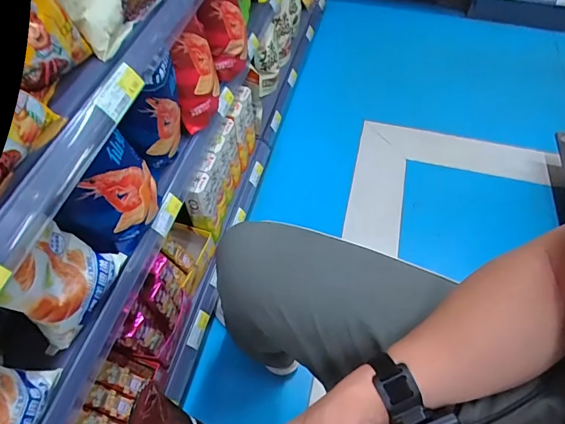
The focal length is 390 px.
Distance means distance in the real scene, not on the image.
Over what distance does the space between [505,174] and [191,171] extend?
116.2 cm

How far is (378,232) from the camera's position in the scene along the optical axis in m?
1.627

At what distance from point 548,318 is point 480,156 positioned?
120.9cm

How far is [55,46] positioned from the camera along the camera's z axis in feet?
1.392

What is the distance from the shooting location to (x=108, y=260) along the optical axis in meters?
0.594

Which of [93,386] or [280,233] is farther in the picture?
[93,386]

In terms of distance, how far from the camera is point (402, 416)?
36.4 centimetres

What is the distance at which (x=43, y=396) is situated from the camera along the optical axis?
0.491 meters

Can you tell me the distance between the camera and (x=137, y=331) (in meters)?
0.681

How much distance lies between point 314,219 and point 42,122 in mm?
1818

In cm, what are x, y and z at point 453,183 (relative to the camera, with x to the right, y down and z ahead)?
(62.8, -10.4, 143.3)

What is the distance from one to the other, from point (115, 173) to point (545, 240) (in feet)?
1.736

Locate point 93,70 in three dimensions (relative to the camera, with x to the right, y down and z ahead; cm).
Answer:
(-23.9, -17.9, 49.4)

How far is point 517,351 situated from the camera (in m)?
0.367

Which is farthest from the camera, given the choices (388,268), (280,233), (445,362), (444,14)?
(444,14)

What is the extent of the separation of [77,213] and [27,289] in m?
0.132

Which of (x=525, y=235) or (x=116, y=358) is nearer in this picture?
(x=116, y=358)

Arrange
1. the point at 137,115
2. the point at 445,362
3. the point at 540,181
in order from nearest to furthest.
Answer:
the point at 445,362 → the point at 137,115 → the point at 540,181

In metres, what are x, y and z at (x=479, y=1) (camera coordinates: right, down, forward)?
(1.048, -1.117, 2.075)

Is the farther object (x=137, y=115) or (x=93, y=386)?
(x=93, y=386)

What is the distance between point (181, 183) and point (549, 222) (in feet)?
4.590

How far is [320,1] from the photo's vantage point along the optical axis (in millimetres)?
1727

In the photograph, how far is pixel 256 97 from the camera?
45.39 inches
